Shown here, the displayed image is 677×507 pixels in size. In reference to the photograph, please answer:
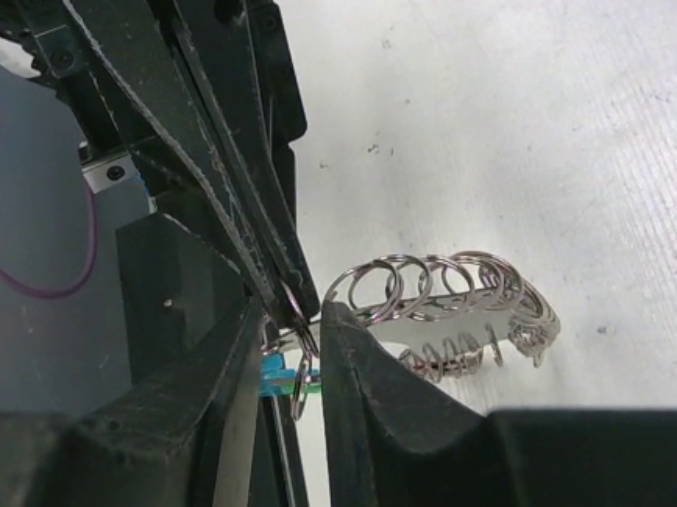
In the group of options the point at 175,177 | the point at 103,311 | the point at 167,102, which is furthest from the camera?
the point at 103,311

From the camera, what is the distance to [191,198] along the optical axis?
0.632 feet

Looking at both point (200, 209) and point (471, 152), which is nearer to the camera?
point (200, 209)

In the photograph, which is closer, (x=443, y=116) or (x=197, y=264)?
(x=443, y=116)

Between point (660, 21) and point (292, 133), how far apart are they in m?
0.29

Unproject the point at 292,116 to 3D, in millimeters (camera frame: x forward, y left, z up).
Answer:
(213, 16, 48)

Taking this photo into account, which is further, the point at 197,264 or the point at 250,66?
the point at 197,264

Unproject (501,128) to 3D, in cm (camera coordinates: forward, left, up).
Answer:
(42.1, -11.0, 8.5)

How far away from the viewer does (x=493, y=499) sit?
0.108 feet

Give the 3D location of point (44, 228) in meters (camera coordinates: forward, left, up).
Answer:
(0.627, 0.310, 0.026)

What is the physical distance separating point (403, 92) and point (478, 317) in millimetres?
291

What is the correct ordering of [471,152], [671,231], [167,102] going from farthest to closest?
[471,152], [671,231], [167,102]

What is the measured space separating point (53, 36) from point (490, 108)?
0.32m

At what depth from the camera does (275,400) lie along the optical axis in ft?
1.55

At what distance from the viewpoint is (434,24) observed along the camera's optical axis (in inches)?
17.91

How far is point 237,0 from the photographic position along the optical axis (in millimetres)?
157

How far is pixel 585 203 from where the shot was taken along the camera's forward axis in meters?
0.39

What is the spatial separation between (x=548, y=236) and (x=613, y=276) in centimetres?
4.5

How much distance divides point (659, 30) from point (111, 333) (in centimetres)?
49.3

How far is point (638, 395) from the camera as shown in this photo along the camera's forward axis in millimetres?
361

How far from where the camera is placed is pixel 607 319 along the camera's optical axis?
37.4cm

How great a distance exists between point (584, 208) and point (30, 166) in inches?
22.11

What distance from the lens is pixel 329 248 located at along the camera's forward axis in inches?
18.40
